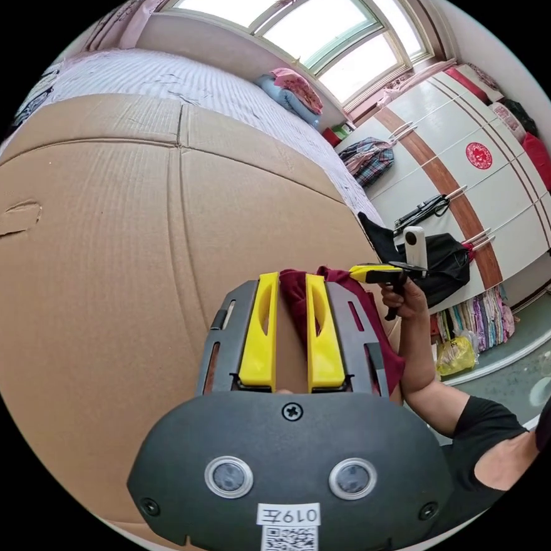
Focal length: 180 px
Please identify which of the spot at pixel (x=444, y=310) and the spot at pixel (x=334, y=248) is nearest the camera.
(1) the spot at pixel (x=334, y=248)
(2) the spot at pixel (x=444, y=310)

1

Work out whether the spot at pixel (x=397, y=374) or the spot at pixel (x=392, y=153) is the more distant one.
(1) the spot at pixel (x=392, y=153)
(2) the spot at pixel (x=397, y=374)

1

Depth to the spot at pixel (x=435, y=237), please.
(1) 1754mm
(2) 3335mm

1

does the camera sit more than 200mm from the spot at pixel (x=236, y=238)
(1) No
(2) Yes

2

What is the depth value of the spot at pixel (x=158, y=315)?
(1) 153mm
(2) 215mm

2

